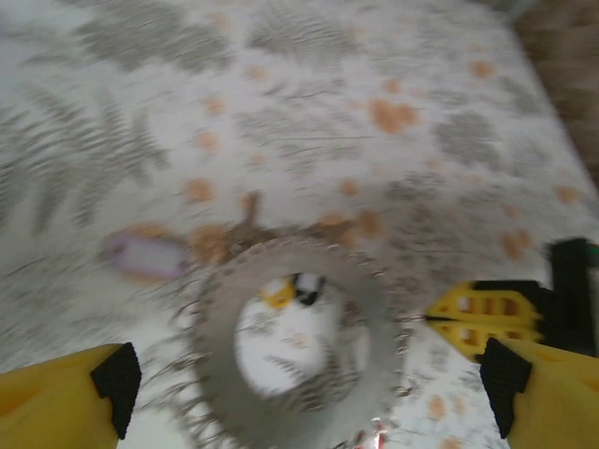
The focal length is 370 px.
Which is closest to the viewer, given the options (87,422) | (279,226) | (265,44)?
(87,422)

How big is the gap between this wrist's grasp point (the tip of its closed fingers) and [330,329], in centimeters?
18.4

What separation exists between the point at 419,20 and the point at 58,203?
540 mm

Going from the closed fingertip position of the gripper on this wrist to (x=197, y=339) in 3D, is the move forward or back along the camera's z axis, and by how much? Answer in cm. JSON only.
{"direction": "forward", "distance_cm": 12.8}

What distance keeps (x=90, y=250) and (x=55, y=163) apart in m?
0.058

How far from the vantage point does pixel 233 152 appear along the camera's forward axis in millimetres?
285

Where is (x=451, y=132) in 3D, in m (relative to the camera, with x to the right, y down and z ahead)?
(0.191, -0.119, 0.465)

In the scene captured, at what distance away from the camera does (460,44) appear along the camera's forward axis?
580 mm

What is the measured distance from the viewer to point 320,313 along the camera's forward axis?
0.272 metres

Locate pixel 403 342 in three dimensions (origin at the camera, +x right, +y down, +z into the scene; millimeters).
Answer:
(81, 94, 290)

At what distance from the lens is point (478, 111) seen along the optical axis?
52.4 centimetres

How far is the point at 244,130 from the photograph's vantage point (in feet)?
0.976

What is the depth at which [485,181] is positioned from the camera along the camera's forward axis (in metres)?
0.463

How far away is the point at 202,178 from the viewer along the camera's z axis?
0.263 meters

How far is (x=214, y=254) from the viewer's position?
0.247m

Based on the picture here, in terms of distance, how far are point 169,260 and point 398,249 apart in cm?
20.4

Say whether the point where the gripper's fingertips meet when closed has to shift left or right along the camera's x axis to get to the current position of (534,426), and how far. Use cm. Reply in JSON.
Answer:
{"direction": "right", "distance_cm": 4.6}

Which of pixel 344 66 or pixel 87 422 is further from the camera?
pixel 344 66

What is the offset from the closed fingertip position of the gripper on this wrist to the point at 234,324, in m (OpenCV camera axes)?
(-0.046, 0.030, 0.143)

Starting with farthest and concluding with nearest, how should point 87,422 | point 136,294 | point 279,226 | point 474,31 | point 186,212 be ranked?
point 474,31, point 279,226, point 186,212, point 136,294, point 87,422

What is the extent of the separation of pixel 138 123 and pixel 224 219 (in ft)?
0.293

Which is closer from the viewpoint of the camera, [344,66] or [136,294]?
[136,294]

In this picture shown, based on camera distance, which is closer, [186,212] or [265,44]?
[186,212]

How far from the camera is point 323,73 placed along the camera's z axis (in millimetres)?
376

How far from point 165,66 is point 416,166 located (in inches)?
10.45

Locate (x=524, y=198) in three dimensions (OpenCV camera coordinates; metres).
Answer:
(0.307, -0.036, 0.500)

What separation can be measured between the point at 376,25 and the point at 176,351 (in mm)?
451
